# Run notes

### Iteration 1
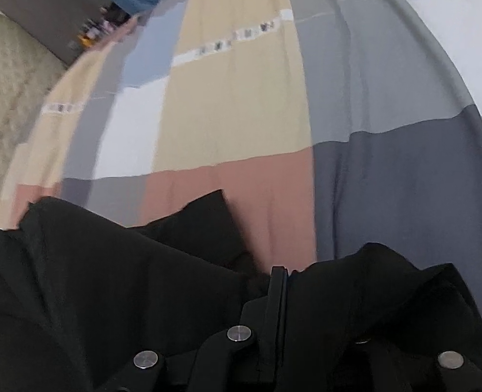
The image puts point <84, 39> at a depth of 103.9 cm.

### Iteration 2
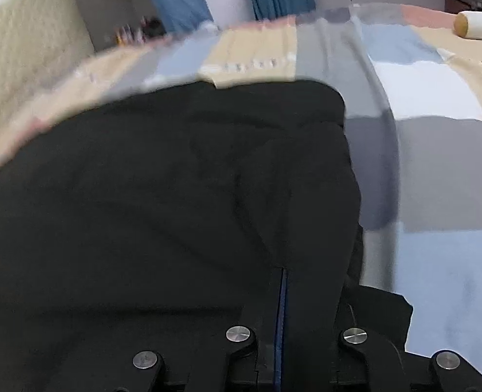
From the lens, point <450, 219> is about 22.3 cm away.
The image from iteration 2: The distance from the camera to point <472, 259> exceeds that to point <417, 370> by 13.4 cm.
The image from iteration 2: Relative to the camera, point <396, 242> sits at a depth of 22.1 cm.
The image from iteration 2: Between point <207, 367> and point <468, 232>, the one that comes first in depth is point <207, 367>.
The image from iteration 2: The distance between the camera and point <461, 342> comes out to 15.5 cm.
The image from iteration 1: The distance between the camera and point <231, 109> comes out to 33.7 cm.
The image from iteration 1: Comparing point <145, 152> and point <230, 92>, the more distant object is point <145, 152>.
